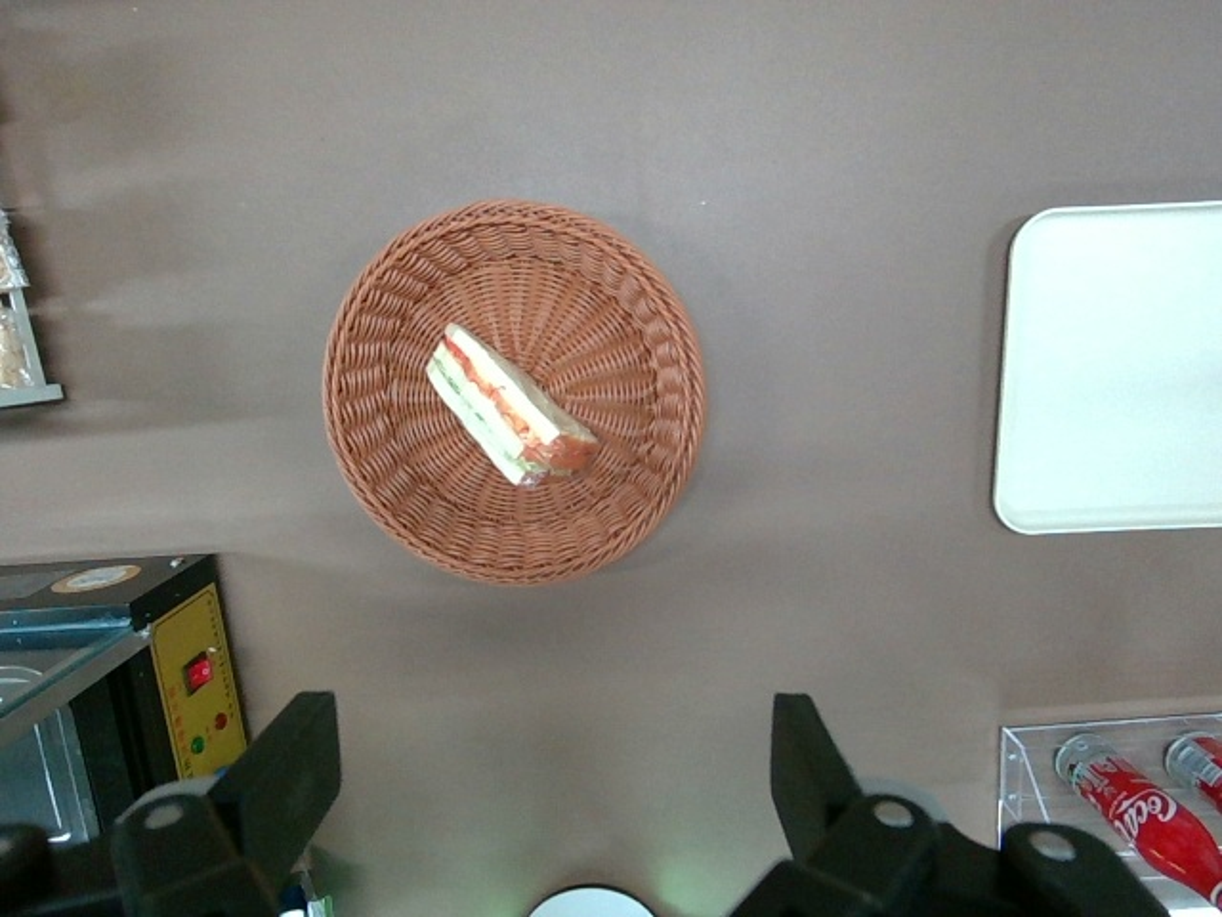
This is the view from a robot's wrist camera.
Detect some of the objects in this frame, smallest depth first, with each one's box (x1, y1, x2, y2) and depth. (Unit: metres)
wrapped sandwich: [426, 323, 598, 485]; 0.522 m
black yellow toaster oven: [0, 554, 246, 844]; 0.536 m
red soda bottle: [1054, 734, 1222, 906]; 0.573 m
brown wicker basket: [323, 201, 705, 585]; 0.590 m
clear plastic food package: [0, 306, 34, 388]; 0.604 m
white rack: [0, 212, 65, 409]; 0.607 m
white rectangular tray: [995, 203, 1222, 533]; 0.612 m

